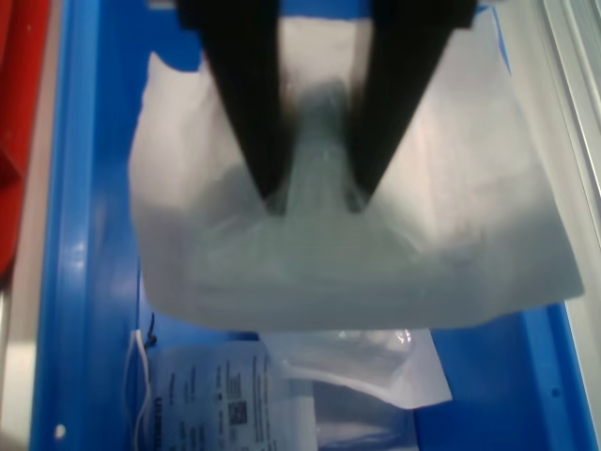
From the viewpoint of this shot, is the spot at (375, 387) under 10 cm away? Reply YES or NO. NO
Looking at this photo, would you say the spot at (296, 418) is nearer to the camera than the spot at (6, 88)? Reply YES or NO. YES
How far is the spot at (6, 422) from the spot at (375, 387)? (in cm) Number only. 16.2
